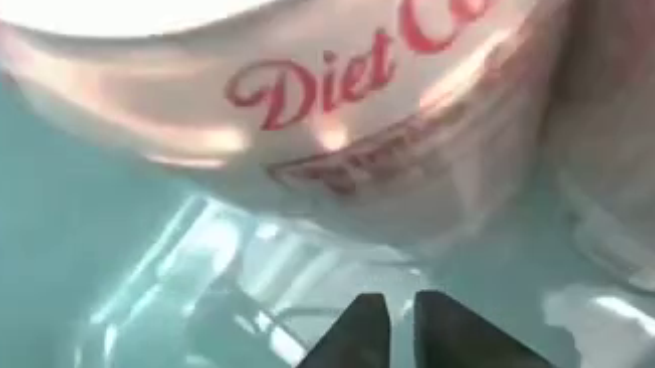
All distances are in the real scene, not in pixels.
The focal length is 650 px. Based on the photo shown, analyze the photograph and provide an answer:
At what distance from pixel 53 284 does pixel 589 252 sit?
0.12m

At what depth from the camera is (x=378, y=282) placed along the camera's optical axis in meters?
0.15

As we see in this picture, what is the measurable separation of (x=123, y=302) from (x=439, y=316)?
0.10m

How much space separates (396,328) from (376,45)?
11.2 centimetres

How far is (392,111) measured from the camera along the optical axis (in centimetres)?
6.2

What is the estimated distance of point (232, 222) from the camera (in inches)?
6.45

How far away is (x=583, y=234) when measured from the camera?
13.4 cm

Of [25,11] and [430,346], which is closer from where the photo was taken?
[25,11]

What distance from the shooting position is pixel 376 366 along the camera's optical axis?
0.08 meters

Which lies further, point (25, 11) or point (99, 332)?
point (99, 332)

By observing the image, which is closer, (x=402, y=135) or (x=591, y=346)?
(x=402, y=135)

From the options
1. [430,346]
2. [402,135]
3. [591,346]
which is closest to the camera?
[402,135]

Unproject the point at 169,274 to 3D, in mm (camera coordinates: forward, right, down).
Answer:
(165, -39, 23)

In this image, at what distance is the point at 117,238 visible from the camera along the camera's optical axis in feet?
0.51

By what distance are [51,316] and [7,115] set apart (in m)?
0.06

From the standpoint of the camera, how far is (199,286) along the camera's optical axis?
16.3 cm

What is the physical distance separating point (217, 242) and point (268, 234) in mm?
13

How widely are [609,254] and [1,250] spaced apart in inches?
4.86

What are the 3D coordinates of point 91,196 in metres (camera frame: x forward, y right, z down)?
(0.142, -0.050, 0.003)

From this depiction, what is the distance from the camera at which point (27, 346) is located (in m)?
0.15

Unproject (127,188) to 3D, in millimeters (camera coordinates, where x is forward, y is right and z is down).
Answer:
(149, -45, 1)

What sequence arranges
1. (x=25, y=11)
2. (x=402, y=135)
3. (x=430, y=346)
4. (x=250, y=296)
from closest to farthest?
(x=25, y=11) → (x=402, y=135) → (x=430, y=346) → (x=250, y=296)

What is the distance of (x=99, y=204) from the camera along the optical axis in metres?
0.14
